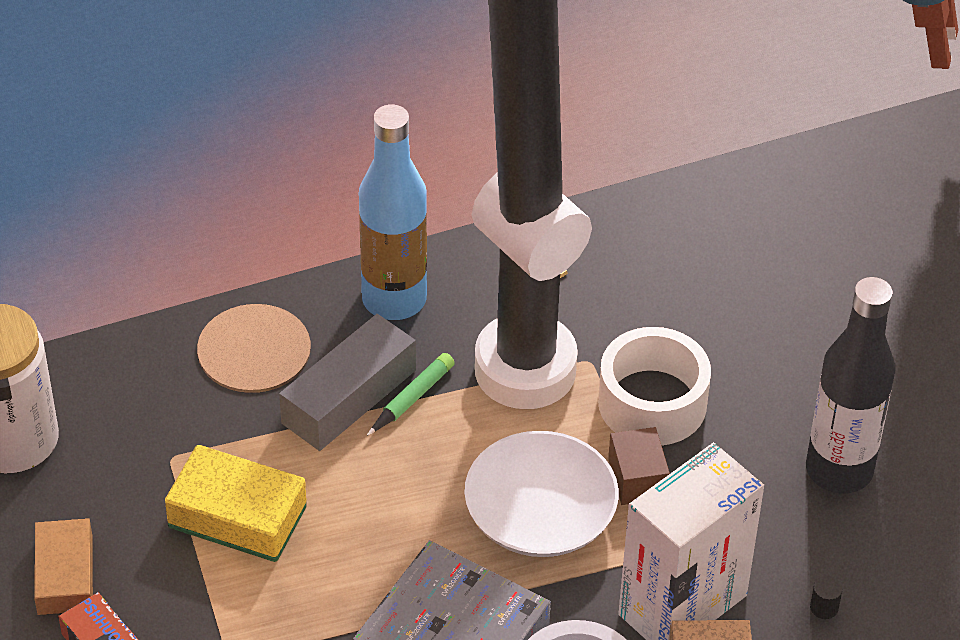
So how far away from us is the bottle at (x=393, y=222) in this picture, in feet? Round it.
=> 7 feet.
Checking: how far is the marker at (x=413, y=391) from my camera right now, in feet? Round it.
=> 8 feet.
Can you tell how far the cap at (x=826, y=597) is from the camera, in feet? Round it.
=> 7 feet.
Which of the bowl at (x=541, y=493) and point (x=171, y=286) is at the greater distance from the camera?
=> Point (x=171, y=286).
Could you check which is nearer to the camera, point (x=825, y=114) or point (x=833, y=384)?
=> Point (x=833, y=384).
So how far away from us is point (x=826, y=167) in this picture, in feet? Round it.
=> 8 feet.
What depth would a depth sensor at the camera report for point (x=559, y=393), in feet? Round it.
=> 8 feet.
